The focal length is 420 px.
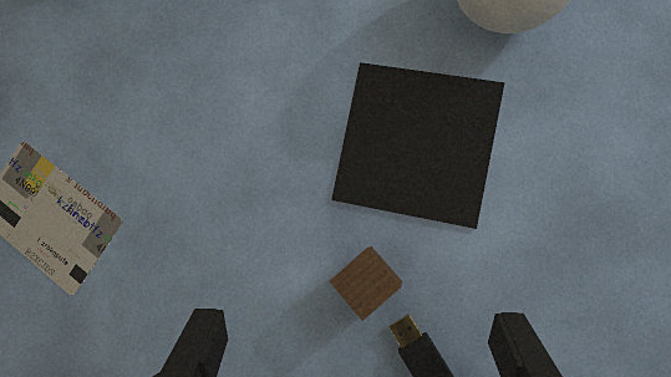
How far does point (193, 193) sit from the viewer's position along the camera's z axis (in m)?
0.239

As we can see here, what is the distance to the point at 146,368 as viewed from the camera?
23.4cm

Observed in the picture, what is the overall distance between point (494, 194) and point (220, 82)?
16.1cm

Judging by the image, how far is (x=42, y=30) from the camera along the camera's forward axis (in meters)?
0.269

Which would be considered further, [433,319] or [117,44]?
[117,44]

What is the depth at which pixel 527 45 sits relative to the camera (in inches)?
8.41

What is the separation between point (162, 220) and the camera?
0.241 meters

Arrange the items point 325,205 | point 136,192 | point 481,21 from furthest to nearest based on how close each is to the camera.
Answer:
1. point 136,192
2. point 325,205
3. point 481,21

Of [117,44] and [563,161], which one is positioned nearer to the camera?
[563,161]

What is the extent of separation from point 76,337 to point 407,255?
195 mm

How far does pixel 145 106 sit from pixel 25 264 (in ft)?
0.389

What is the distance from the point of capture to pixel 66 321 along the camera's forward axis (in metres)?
0.245

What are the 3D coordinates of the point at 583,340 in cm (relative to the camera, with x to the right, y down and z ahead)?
(11.7, 7.2, 19.5)

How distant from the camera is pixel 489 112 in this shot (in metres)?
0.212

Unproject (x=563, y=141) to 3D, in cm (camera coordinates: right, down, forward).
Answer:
(11.2, -2.3, 20.6)

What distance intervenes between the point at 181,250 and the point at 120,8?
0.151 m

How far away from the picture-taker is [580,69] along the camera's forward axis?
0.681 feet

